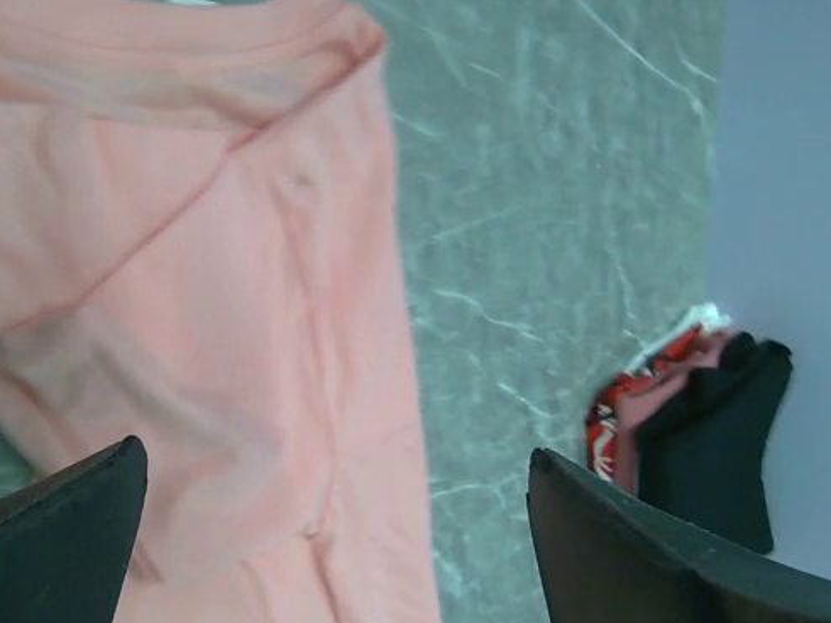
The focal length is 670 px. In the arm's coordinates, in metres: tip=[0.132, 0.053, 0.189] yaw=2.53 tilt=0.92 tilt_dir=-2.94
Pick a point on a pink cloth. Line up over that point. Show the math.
Pink cloth: pixel (136, 192)
Where the gripper would land: (73, 342)
Gap right in the picture ≈ 0.038 m
Gap up in the picture ≈ 0.059 m
Picture right, in the arm's axes = (cos(yaw), sin(yaw)) = (cos(2.53), sin(2.53)) = (-0.819, 0.574)
Picture up, in the arm's axes = (-sin(yaw), cos(yaw)) = (-0.574, -0.819)
Move = gap right × picture right + gap up × picture up = 0.038 × (-0.819, 0.574) + 0.059 × (-0.574, -0.819) = (-0.065, -0.027) m
Goal = tip + move = (0.132, 0.053) + (-0.065, -0.027) = (0.067, 0.026) m
Length of the move = √((-0.065)² + (-0.027)²) = 0.070 m
Lined up already (within 0.02 m)? 0.070 ≥ 0.02, so no
